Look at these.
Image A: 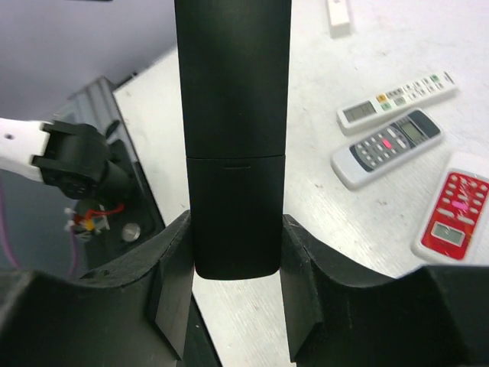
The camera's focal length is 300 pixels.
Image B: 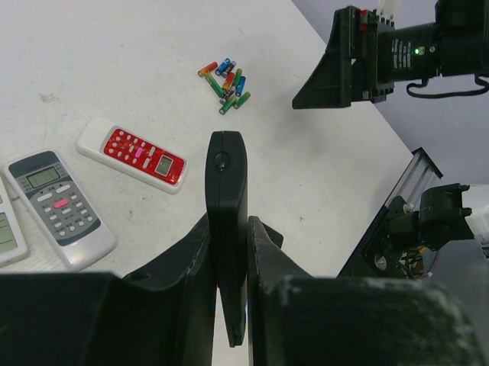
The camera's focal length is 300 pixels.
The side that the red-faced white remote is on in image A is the right.
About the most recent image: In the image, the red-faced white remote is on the left.
